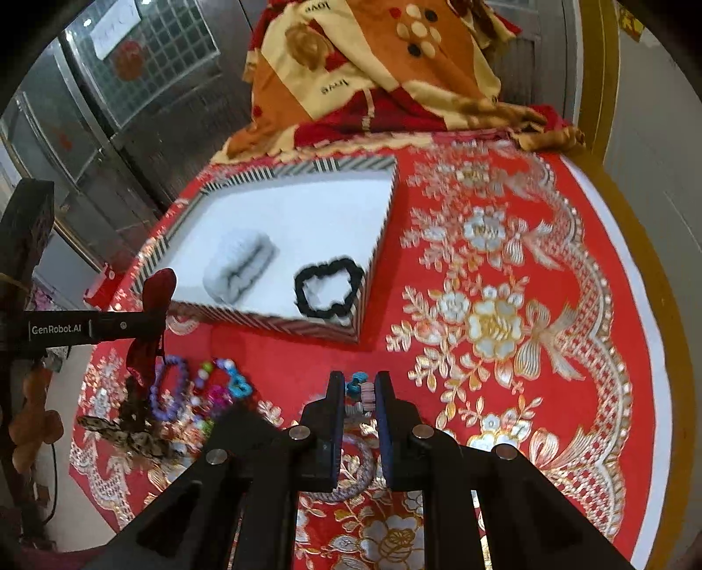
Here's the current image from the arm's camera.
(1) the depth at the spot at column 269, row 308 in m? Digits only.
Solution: 0.25
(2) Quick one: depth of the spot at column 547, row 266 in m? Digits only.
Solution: 0.21
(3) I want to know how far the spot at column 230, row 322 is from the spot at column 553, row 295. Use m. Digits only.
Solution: 0.31
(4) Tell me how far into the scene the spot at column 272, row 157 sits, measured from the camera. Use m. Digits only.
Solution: 0.44
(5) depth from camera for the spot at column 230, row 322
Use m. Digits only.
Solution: 0.25
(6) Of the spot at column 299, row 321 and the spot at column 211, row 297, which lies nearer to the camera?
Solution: spot at column 299, row 321
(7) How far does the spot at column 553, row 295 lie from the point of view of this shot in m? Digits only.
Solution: 0.19
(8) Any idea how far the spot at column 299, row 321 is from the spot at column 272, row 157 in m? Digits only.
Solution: 0.41
